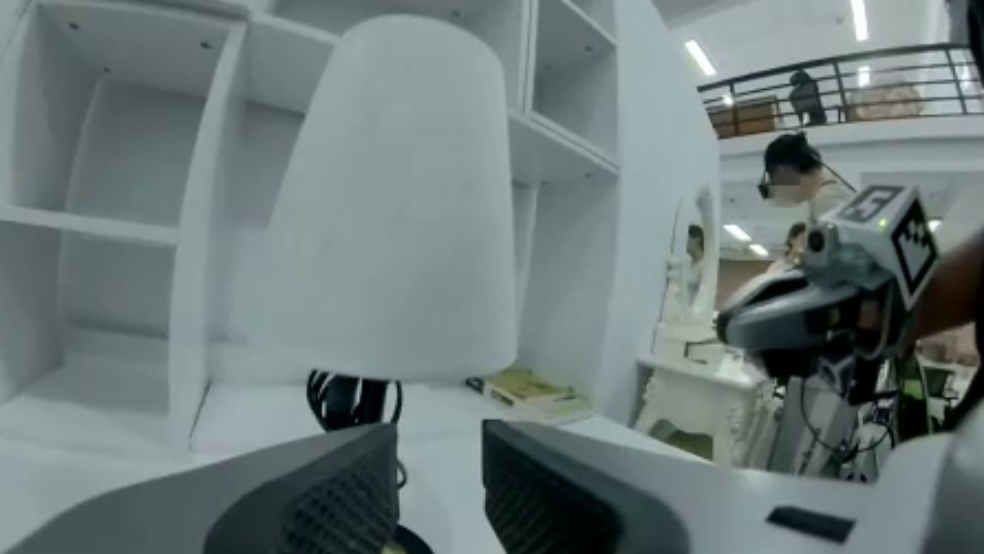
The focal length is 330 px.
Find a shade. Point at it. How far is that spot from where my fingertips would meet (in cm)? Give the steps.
Where the fingertips would meet: at (470, 426), depth ≈ 11.0 cm
Shade: at (398, 199), depth ≈ 12.9 cm
Forward = object depth - fingertip depth = 12.9 - 11.0 = 1.9 cm
Right of the fingertips ≈ -2.7 cm
Down from the fingertips ≈ -8.3 cm
Total distance = √(forward² + right² + down²) = √(1.9² + (-2.7)² + (-8.3)²) = 8.9 cm
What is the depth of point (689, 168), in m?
1.397
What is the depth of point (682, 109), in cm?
134.8
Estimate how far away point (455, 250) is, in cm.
13.6
